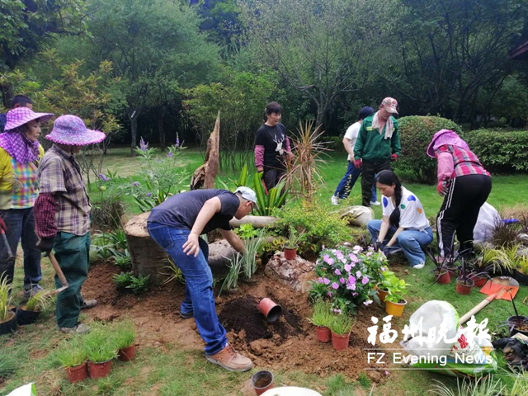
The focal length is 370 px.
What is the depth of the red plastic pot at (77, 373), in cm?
257.6
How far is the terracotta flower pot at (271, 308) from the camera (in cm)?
318.2
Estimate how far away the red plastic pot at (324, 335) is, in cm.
291.0
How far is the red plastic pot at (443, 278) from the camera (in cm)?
383.0
